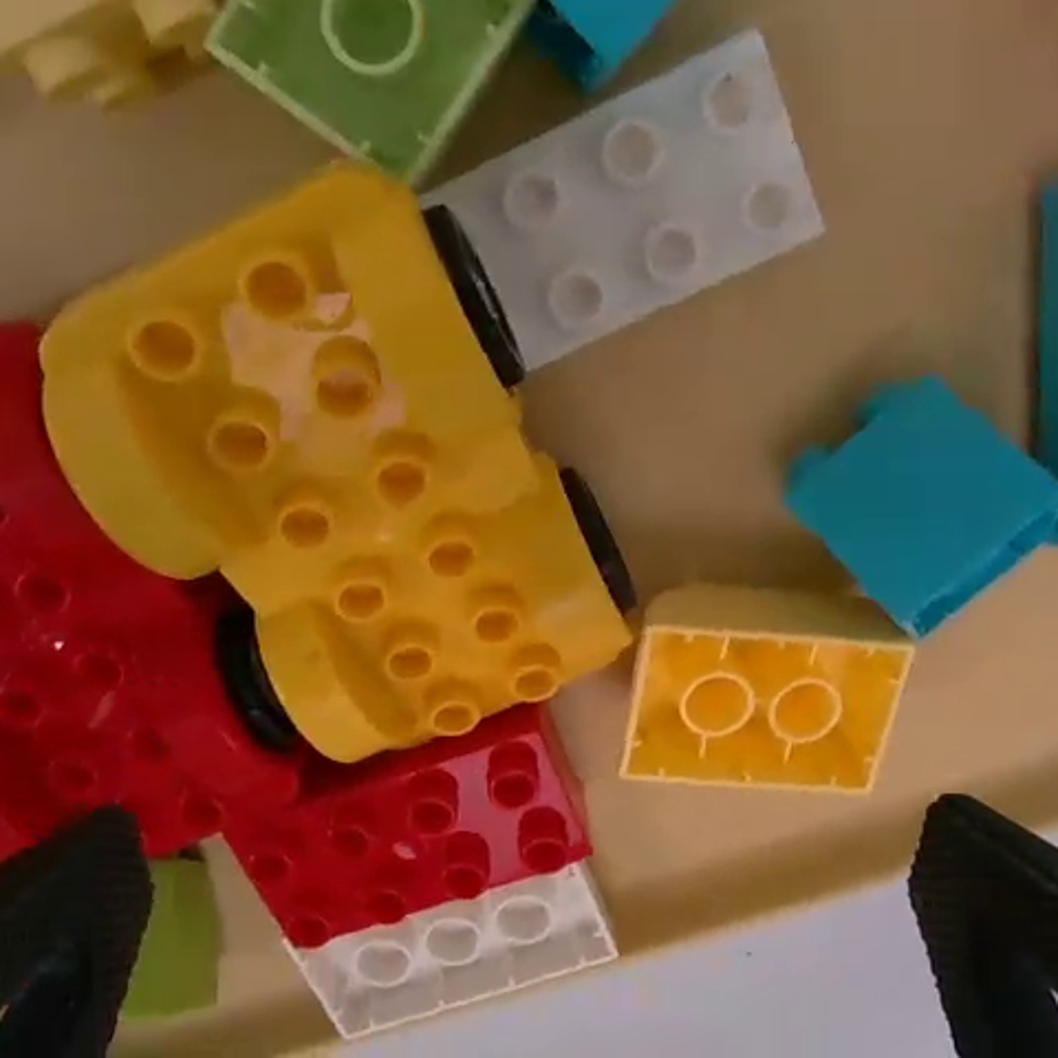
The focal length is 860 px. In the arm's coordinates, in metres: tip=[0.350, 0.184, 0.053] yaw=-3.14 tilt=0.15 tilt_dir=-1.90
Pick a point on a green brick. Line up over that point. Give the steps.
Green brick: pixel (386, 100)
Going straight down, the gripper lands at: (518, 644)
Offset right in the image ≈ -0.018 m
Offset up in the image ≈ 0.083 m
Image right, in the arm's axes = (cos(yaw), sin(yaw)) = (cos(-3.14), sin(-3.14)) = (-1.000, -0.002)
Image up, in the arm's axes = (-sin(yaw), cos(yaw)) = (0.002, -1.000)
Move = offset right * image right + offset up * image up = -0.018 * (-1.000, -0.002) + 0.083 * (0.002, -1.000) = (0.018, -0.083) m
New position = tip + move = (0.350, 0.184) + (0.018, -0.083) = (0.368, 0.101) m
Distance to move = sqrt(0.018^2 + (-0.083)^2) = 0.085 m
Already lined up (within 0.02 m)? 0.085 >= 0.02, so no
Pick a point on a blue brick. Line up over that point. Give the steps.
Blue brick: pixel (931, 505)
Going straight down, the gripper lands at: (518, 644)
Offset right in the image ≈ 0.067 m
Offset up in the image ≈ 0.023 m
Image right, in the arm's axes = (cos(yaw), sin(yaw)) = (cos(-3.14), sin(-3.14)) = (-1.000, -0.002)
Image up, in the arm's axes = (-sin(yaw), cos(yaw)) = (0.002, -1.000)
Move = offset right * image right + offset up * image up = 0.067 * (-1.000, -0.002) + 0.023 * (0.002, -1.000) = (-0.067, -0.023) m
New position = tip + move = (0.350, 0.184) + (-0.067, -0.023) = (0.283, 0.161) m
Distance to move = sqrt((-0.067)^2 + (-0.023)^2) = 0.071 m
Already lined up (within 0.02 m)? 0.071 >= 0.02, so no
